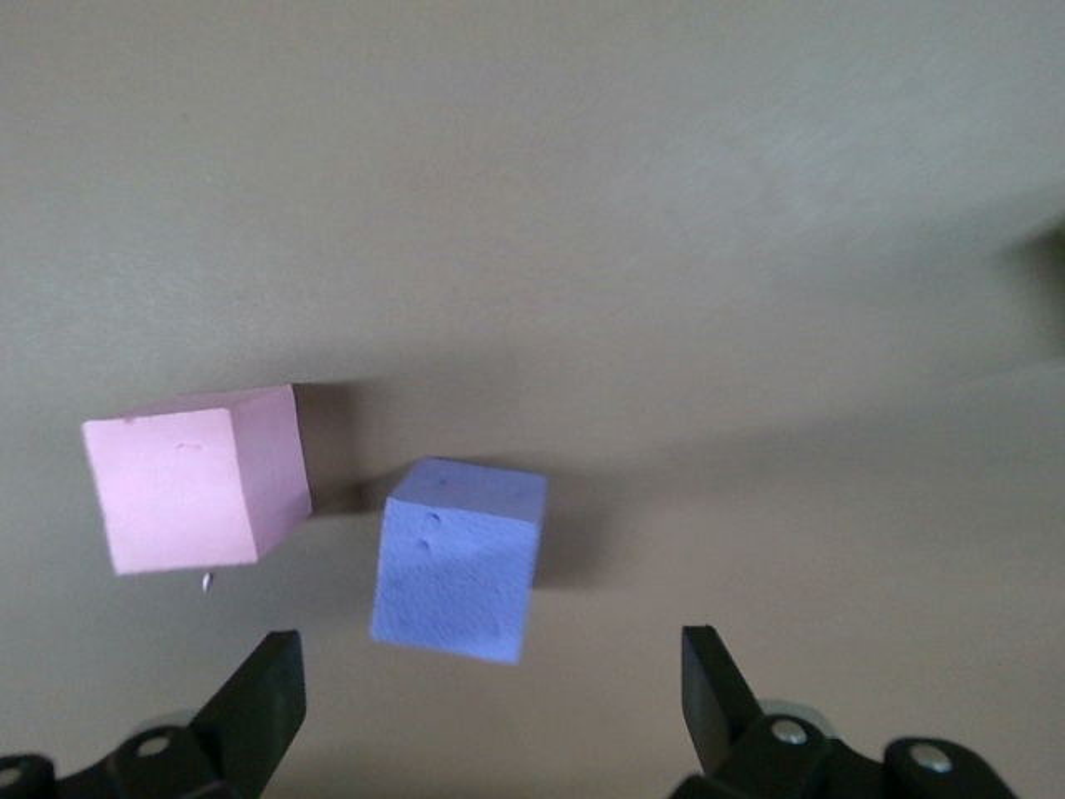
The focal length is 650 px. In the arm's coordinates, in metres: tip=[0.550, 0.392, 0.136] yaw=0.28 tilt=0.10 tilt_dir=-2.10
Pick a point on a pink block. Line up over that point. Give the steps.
Pink block: pixel (197, 476)
Going straight down, the gripper lands at: (518, 534)
Offset right in the image ≈ -0.123 m
Offset up in the image ≈ 0.017 m
Image right, in the arm's axes = (cos(yaw), sin(yaw)) = (cos(0.28), sin(0.28)) = (0.961, 0.276)
Image up, in the arm's axes = (-sin(yaw), cos(yaw)) = (-0.276, 0.961)
Move = offset right × image right + offset up × image up = -0.123 × (0.961, 0.276) + 0.017 × (-0.276, 0.961) = (-0.123, -0.018) m
Goal = tip + move = (0.550, 0.392) + (-0.123, -0.018) = (0.427, 0.374) m
Length of the move = √((-0.123)² + (-0.018)²) = 0.124 m
Lined up already (within 0.02 m)? 0.124 ≥ 0.02, so no
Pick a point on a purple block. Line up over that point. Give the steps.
Purple block: pixel (458, 561)
Going straight down, the gripper lands at: (518, 534)
Offset right in the image ≈ -0.022 m
Offset up in the image ≈ -0.010 m
Image right, in the arm's axes = (cos(yaw), sin(yaw)) = (cos(0.28), sin(0.28)) = (0.961, 0.276)
Image up, in the arm's axes = (-sin(yaw), cos(yaw)) = (-0.276, 0.961)
Move = offset right × image right + offset up × image up = -0.022 × (0.961, 0.276) + (-0.010) × (-0.276, 0.961) = (-0.018, -0.016) m
Goal = tip + move = (0.550, 0.392) + (-0.018, -0.016) = (0.532, 0.376) m
Length of the move = √((-0.018)² + (-0.016)²) = 0.024 m
Lined up already (within 0.02 m)? 0.024 ≥ 0.02, so no
